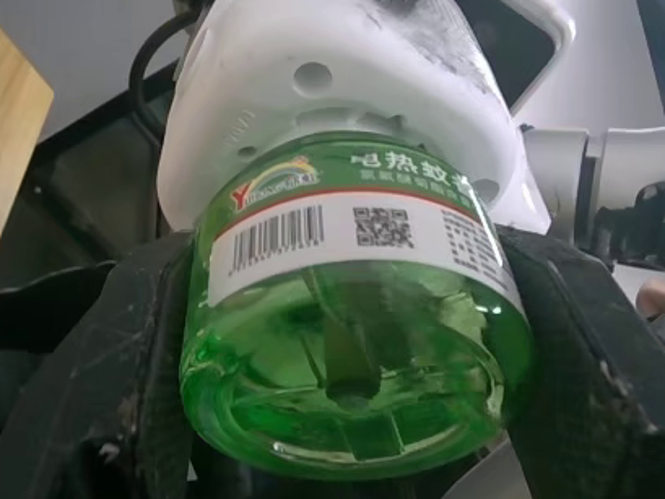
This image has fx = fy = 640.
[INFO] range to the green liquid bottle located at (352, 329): 2.7 inches
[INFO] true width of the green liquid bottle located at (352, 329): 1.5 inches
